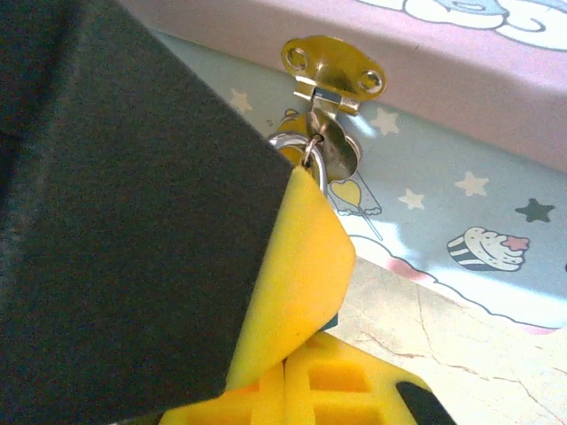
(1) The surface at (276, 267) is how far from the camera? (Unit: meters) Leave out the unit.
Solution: 0.05
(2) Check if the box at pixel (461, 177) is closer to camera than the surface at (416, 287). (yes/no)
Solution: yes
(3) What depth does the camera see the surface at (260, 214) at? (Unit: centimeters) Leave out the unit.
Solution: 5
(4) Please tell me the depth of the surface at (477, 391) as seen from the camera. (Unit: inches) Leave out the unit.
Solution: 6
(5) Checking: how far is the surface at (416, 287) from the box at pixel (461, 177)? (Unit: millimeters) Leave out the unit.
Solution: 87
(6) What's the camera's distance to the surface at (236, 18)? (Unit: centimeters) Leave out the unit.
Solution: 9
